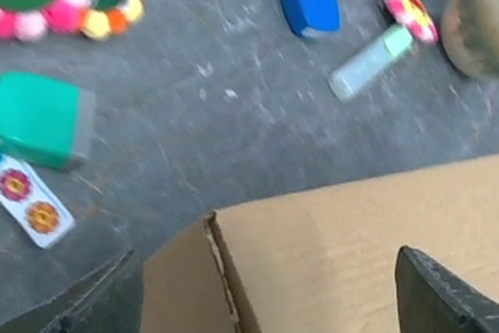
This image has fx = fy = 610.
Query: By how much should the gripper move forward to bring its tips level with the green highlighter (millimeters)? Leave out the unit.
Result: 142
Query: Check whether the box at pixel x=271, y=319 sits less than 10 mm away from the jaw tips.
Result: No
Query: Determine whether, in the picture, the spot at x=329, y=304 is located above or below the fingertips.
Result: Below
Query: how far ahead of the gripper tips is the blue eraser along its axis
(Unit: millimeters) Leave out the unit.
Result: 322
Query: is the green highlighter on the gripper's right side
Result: No
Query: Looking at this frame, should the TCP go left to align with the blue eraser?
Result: No
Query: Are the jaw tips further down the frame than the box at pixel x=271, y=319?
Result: No
